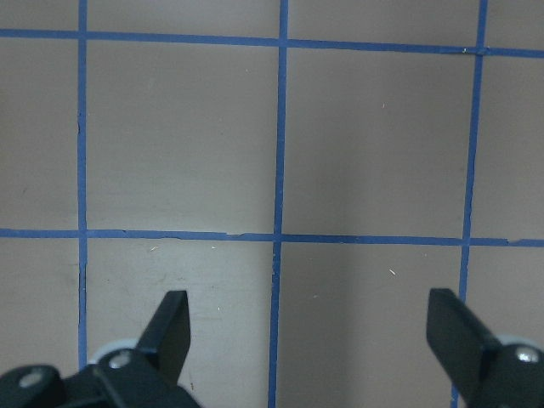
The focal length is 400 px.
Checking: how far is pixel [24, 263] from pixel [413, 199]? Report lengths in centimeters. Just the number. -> 48.9
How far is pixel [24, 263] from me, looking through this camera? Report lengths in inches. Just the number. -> 19.2
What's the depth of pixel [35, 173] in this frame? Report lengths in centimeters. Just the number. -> 48.1
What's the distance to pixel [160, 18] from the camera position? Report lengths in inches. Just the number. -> 18.7
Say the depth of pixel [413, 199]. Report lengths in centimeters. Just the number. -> 49.8
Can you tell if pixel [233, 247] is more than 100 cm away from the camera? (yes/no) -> No
